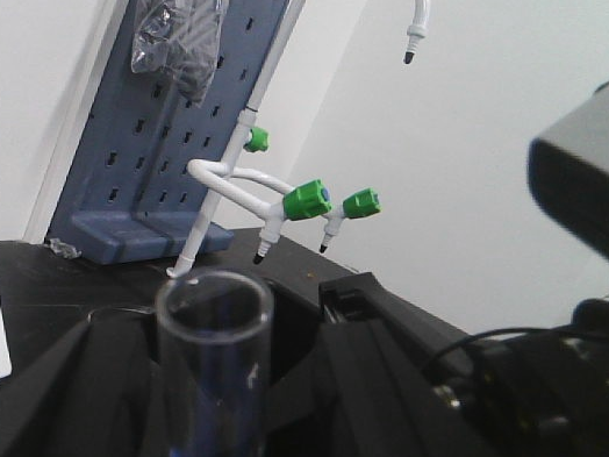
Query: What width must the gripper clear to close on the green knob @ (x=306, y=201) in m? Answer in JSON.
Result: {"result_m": 0.053}
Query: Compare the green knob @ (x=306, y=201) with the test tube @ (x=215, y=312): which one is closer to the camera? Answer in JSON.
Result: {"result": "test tube"}
